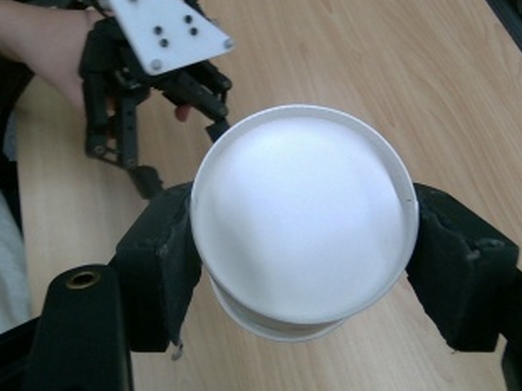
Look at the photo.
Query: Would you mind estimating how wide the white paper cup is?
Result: The white paper cup: about 5.3 cm.
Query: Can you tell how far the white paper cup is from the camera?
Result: About 9.0 cm from the camera.
